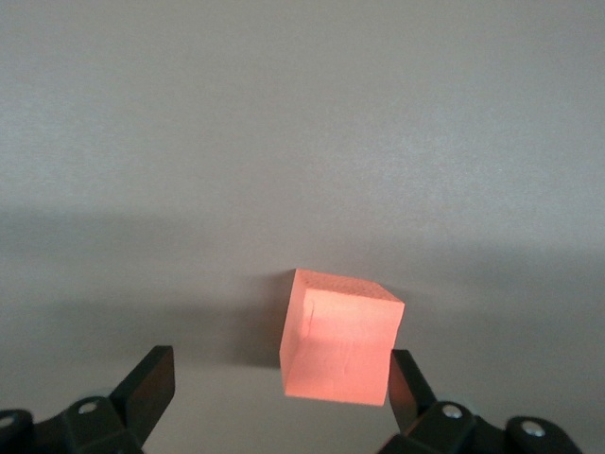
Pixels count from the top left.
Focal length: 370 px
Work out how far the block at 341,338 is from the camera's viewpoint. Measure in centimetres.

about 20.3cm

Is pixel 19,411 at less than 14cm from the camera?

yes

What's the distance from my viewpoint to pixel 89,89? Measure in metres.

about 0.231m

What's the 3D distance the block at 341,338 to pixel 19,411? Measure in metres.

about 0.142m

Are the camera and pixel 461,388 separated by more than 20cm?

yes

